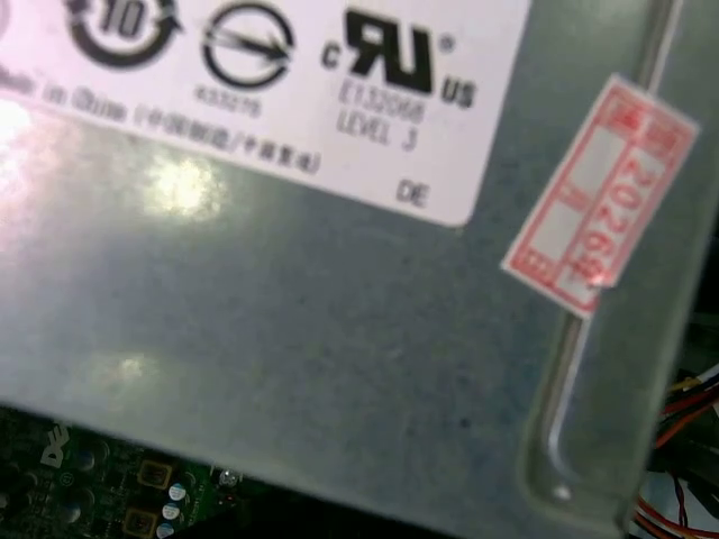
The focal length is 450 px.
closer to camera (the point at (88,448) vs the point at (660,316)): the point at (660,316)
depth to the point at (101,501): 16.8cm
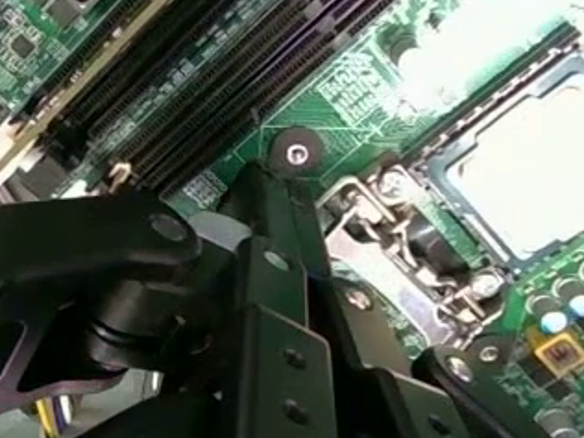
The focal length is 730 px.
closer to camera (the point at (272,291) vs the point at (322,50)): the point at (272,291)
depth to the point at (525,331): 19.2cm
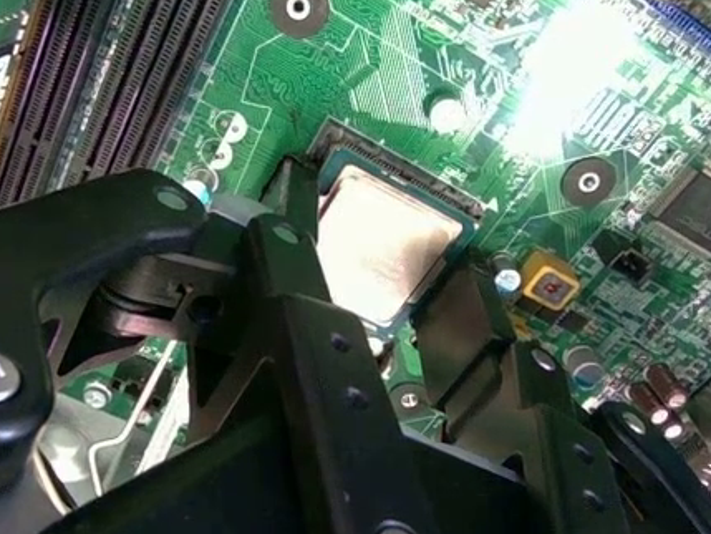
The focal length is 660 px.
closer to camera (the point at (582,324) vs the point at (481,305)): the point at (481,305)
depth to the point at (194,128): 14.6cm
